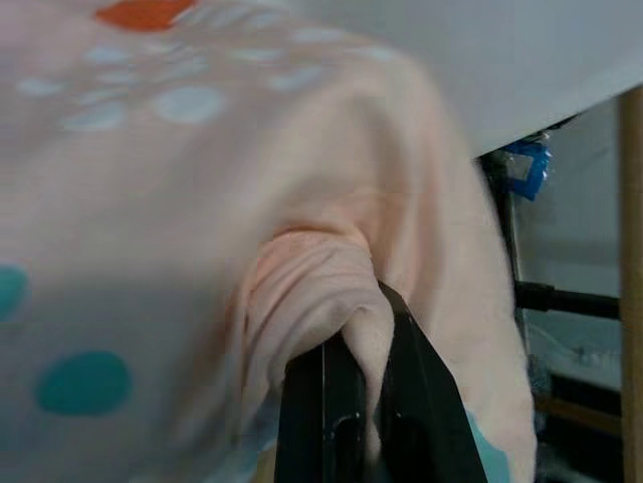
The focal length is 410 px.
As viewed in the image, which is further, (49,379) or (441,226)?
(441,226)

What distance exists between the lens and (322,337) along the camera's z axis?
7.1 centimetres

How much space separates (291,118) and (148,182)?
0.108 ft

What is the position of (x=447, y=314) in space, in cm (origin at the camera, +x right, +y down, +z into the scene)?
(3.3, 2.0, 10.8)

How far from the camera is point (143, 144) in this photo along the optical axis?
89mm

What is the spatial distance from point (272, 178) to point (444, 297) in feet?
0.18

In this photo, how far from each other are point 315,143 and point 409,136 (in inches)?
1.04

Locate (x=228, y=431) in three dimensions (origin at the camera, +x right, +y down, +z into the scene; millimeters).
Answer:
(-19, 38, 81)

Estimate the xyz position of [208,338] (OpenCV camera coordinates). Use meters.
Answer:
(-0.022, 0.019, 0.079)

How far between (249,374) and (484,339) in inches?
2.76

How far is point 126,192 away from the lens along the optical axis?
82mm

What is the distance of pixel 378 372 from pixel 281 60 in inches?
3.38

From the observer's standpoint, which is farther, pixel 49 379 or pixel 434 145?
pixel 434 145

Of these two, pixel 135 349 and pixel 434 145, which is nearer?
pixel 135 349

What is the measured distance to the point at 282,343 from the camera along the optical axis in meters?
0.07

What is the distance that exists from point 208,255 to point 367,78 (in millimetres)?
56

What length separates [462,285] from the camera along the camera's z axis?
11.2cm

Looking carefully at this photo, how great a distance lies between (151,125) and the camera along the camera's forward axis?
9.2 centimetres

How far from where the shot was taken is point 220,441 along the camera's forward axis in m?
0.08

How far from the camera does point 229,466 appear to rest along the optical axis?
0.08m

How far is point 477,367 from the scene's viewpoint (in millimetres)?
110
